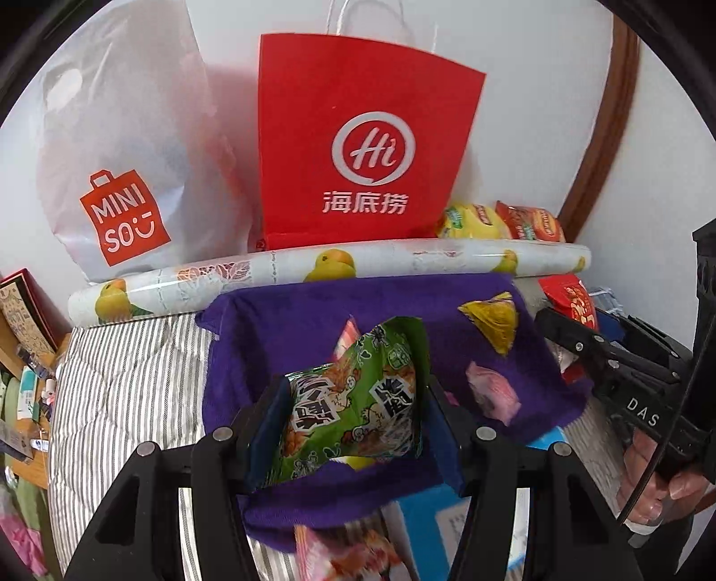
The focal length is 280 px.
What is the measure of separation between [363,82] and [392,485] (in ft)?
1.07

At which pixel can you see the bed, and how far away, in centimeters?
[125,385], 20.1 centimeters

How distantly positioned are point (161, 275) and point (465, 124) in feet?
1.17

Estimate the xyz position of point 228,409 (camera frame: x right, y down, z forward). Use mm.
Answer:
(-92, 72, 178)

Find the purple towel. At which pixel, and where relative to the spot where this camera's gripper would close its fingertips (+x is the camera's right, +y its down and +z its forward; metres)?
(287, 322), offset (-0.066, -0.023, 0.137)

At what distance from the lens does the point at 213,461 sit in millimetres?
59

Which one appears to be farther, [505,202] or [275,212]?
[505,202]

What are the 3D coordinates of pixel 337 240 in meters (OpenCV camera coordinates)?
(-0.019, -0.084, 0.322)

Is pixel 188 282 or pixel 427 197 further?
pixel 427 197

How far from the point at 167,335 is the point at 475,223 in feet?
1.48

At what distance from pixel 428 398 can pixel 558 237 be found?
0.57m

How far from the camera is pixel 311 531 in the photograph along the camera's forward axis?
0.473 feet

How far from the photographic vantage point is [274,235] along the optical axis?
0.30 m

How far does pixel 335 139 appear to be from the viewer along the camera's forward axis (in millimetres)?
224

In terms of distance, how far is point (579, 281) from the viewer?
0.487ft

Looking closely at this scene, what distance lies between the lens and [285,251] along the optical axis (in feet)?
0.86

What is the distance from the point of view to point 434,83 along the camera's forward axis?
189 mm

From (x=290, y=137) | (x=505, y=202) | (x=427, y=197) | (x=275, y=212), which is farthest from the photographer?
(x=505, y=202)

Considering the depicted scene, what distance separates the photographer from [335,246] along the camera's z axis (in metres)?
0.28
